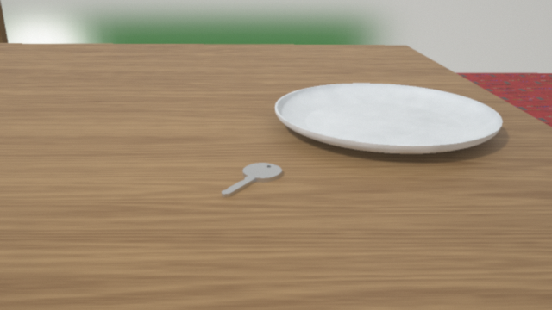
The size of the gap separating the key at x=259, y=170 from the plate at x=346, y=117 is 2 in.
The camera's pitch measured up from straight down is 69 deg.
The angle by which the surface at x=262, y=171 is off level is 1 deg.
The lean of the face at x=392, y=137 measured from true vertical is 90 deg.
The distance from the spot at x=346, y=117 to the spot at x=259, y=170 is 6 in.
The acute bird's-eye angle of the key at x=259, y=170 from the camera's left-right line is 48 deg.
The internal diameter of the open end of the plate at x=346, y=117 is 8 in.
